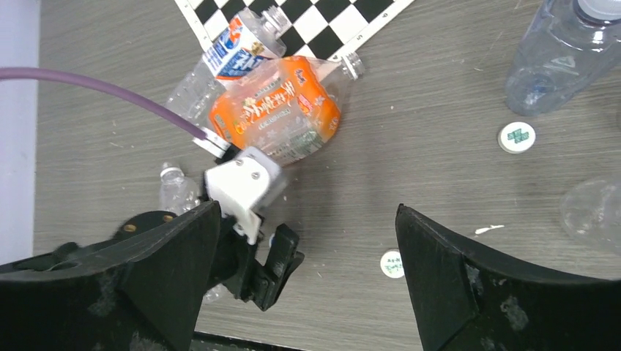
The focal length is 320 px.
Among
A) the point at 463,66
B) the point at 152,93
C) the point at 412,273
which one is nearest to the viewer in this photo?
the point at 412,273

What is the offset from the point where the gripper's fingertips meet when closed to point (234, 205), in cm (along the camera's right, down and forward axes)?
(-6.0, 0.7, 10.7)

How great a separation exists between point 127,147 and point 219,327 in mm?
338

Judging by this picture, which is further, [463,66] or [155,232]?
[463,66]

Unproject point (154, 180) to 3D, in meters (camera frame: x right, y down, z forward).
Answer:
(-0.255, 0.007, 0.510)

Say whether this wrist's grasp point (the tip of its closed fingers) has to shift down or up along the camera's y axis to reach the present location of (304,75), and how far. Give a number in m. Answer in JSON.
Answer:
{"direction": "up", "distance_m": 0.127}

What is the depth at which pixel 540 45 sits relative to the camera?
200mm

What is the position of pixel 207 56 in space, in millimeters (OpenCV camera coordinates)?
(-130, -149, 392)

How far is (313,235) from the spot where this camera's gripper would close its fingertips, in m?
0.252

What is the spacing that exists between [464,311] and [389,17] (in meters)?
0.368

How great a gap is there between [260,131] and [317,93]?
3.15 inches

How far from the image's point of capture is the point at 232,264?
0.282 metres

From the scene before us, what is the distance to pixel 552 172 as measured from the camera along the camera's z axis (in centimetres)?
30.1

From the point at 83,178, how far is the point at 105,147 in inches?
3.21

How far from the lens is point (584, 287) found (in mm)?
46

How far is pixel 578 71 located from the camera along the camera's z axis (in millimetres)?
202

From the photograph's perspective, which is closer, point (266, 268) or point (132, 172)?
point (266, 268)

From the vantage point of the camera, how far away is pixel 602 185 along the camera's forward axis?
0.929 feet

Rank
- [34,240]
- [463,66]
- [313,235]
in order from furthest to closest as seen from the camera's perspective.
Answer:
[34,240] → [313,235] → [463,66]

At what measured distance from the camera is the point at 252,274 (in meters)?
0.304

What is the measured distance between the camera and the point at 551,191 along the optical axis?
0.300m

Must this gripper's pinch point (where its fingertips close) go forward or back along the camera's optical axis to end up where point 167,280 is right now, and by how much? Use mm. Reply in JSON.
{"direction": "back", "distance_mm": 50}

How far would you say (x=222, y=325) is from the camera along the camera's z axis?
0.442 metres

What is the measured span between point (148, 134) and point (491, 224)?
1.676ft

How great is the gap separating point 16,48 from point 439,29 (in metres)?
0.865

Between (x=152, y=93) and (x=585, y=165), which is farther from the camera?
(x=152, y=93)

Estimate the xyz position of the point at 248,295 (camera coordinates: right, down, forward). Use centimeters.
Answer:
(-6.3, 11.8, 31.2)
